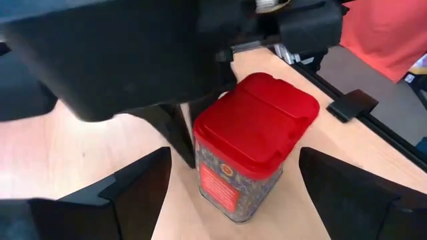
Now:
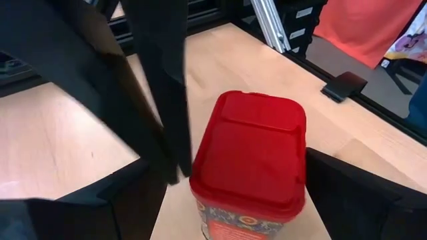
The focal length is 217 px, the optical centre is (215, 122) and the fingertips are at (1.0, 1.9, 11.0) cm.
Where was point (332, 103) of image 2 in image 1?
[336, 122]
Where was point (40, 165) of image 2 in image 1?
[34, 162]
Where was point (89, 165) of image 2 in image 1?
[79, 165]
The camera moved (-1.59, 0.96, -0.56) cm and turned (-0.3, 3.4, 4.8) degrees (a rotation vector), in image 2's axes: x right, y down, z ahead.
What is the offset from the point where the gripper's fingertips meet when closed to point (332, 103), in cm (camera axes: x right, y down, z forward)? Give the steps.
Match in image 1: (336, 122)
Lens distortion: small
Corrected for the turn = (336, 122) rotated by (0.3, -3.4, -4.8) degrees = (319, 112)
Parallax in x = 319 - 332 = -13 px
Pixels from centre = 319 - 215 = 104 px
Depth = (focal length * move right - pixels from centre * move ahead) / parallax = (217 * (-1.59) - 104 * (-0.56)) / (-13) = (-345.03 - (-58.24)) / (-13) = -286.79 / (-13) = 22.1 cm
Right of the camera: about 12.1 cm
Down from the camera: about -1.9 cm
Offset = (right, down, depth) - fingertips = (12.1, -1.9, 22.1) - (1.0, 1.9, 11.0) = (11.1, -3.8, 11.1) cm
If I closed now, would that point be between the fingertips? no
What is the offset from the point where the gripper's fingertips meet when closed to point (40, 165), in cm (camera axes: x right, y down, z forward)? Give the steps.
Match in image 1: (34, 162)
Lens distortion: small
Corrected for the turn = (34, 162) rotated by (0.3, -3.4, -4.8) degrees = (15, 179)
Parallax in x = 15 - 40 = -25 px
Pixels from centre = 15 - 215 = -200 px
Depth = (focal length * move right - pixels from centre * move ahead) / parallax = (217 * (-1.59) - (-200) * (-0.56)) / (-25) = (-345.03 - 112) / (-25) = -457.03 / (-25) = 18.3 cm
Right of the camera: about -15.0 cm
Down from the camera: about 3.7 cm
Offset = (right, down, depth) - fingertips = (-15.0, 3.7, 18.3) - (1.0, 1.9, 11.0) = (-16.0, 1.8, 7.3) cm
If I closed now, would that point be between the fingertips? no
